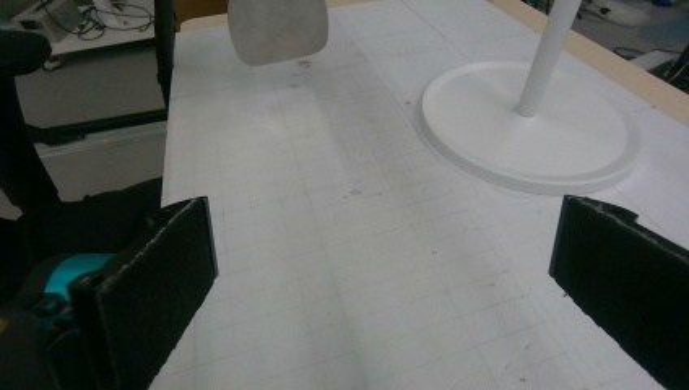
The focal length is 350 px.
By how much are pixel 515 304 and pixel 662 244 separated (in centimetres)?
18.7

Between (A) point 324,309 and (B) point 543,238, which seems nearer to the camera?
(A) point 324,309

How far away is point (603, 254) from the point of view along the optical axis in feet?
0.248

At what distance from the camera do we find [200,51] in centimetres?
49.4

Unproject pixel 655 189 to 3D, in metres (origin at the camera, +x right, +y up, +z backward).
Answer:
(0.262, 0.004, -0.295)

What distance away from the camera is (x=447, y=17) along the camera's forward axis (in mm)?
545

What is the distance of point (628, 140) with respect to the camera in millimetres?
323

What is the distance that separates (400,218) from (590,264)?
20.4 centimetres

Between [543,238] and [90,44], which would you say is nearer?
[543,238]

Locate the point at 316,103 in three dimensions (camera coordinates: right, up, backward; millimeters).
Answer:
(-32, 102, -397)

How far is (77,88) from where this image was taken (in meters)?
1.640

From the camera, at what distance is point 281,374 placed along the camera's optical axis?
208 millimetres

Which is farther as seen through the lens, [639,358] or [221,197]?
[221,197]

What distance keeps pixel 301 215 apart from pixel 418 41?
337 millimetres

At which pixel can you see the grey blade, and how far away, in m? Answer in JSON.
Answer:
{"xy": [278, 26], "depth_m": 0.325}

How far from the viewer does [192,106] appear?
401 millimetres

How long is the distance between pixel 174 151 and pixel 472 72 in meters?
0.339

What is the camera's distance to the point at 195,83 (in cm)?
43.4
